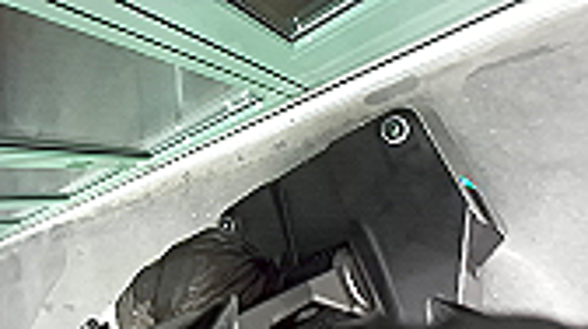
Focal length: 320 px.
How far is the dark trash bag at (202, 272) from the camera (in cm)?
56.7
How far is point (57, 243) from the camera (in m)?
2.198
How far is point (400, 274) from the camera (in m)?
0.626
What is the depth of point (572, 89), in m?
0.692
